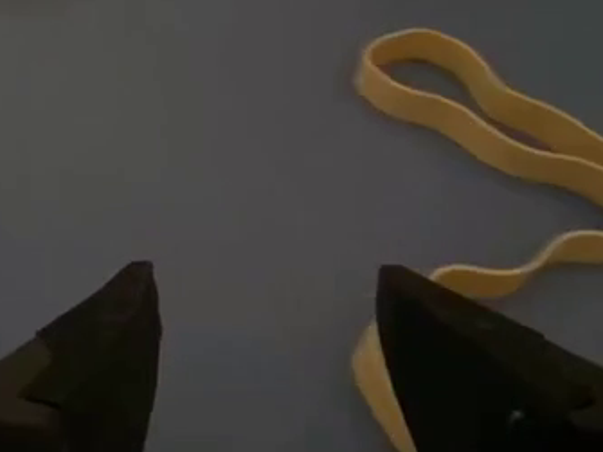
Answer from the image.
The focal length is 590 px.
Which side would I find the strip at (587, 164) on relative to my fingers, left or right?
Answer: right
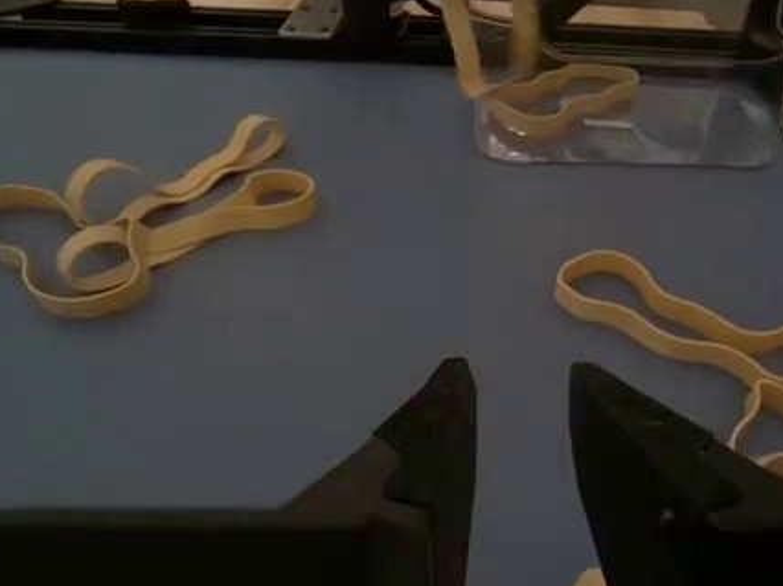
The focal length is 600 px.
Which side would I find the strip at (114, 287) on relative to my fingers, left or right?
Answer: left
